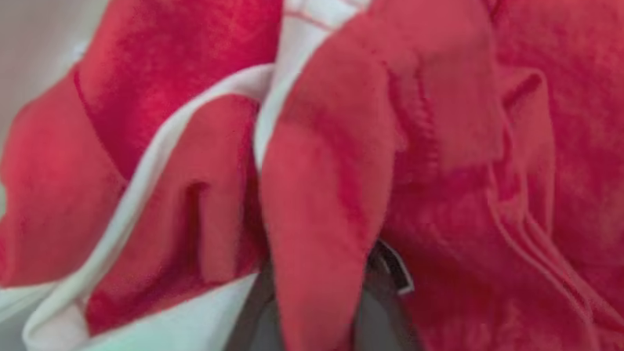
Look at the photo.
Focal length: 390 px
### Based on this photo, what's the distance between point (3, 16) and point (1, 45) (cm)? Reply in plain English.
About 1.6 cm apart.

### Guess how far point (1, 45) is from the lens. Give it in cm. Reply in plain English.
Estimated at 19.1 cm.

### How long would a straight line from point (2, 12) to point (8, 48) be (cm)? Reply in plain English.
I'd say 2.1 cm.

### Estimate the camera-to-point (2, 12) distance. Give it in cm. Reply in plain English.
Somewhere near 19.4 cm.

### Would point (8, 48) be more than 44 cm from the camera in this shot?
No

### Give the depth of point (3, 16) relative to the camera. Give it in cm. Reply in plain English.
It's roughly 19.3 cm from the lens.

